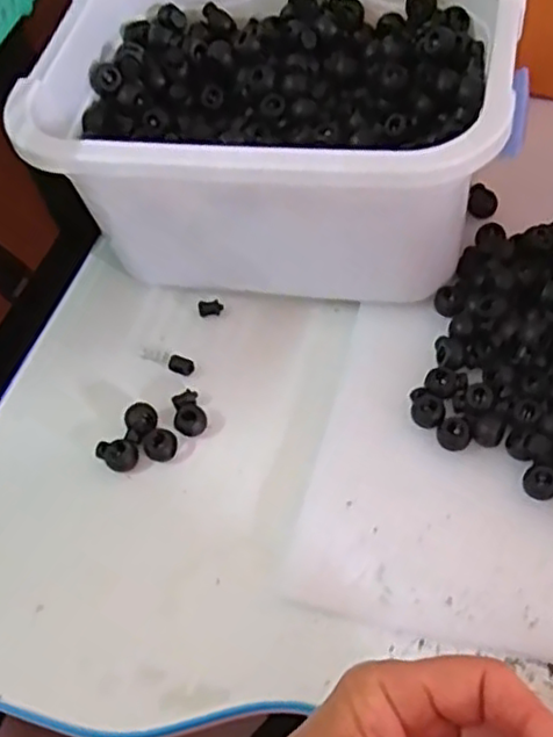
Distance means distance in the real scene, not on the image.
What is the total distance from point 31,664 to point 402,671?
19.4 centimetres

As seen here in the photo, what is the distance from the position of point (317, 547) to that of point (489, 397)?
4.70 inches

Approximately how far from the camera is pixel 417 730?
252 millimetres

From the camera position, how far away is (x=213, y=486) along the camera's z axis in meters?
0.402

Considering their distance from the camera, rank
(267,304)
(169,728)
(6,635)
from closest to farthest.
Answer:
(169,728)
(6,635)
(267,304)

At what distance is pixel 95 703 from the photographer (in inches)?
13.52

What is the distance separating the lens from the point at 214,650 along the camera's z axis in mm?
351

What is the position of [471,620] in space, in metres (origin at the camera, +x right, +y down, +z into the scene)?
(0.090, 0.117, 0.339)

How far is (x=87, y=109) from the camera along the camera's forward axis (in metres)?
0.453

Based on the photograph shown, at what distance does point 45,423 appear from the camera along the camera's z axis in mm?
434

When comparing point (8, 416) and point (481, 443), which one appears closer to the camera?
point (481, 443)

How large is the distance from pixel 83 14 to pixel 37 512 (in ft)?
0.916

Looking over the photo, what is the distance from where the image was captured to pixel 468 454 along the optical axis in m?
0.379

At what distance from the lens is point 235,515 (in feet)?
1.280

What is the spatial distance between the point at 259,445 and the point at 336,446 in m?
0.044

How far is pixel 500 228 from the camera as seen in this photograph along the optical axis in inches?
17.97

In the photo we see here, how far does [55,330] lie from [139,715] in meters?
0.242

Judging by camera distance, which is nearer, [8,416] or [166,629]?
[166,629]

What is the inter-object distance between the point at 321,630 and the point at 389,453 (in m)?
0.096

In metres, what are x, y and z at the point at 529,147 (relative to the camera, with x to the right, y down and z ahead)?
(0.167, -0.145, 0.502)

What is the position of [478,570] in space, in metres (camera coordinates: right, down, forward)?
(0.096, 0.097, 0.349)

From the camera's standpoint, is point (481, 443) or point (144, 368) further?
point (144, 368)

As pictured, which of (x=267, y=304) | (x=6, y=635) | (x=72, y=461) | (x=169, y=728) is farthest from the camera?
(x=267, y=304)
